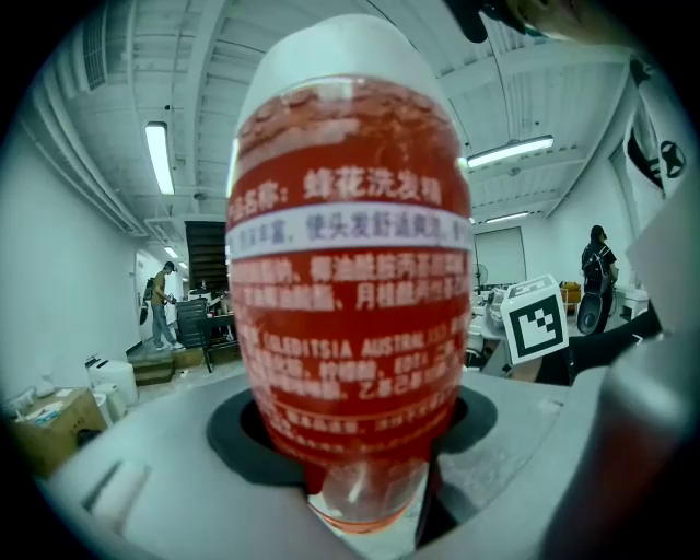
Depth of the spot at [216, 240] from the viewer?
3.03 m.

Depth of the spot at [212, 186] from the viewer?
1.87 m.

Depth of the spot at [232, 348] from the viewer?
2.46 m.

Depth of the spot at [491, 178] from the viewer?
1.95 m.

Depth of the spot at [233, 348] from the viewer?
2.48 m.

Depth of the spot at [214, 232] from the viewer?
2.90 m.

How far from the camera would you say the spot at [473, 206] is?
3.52 m.

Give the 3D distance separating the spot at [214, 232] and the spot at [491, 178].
5.36 m.

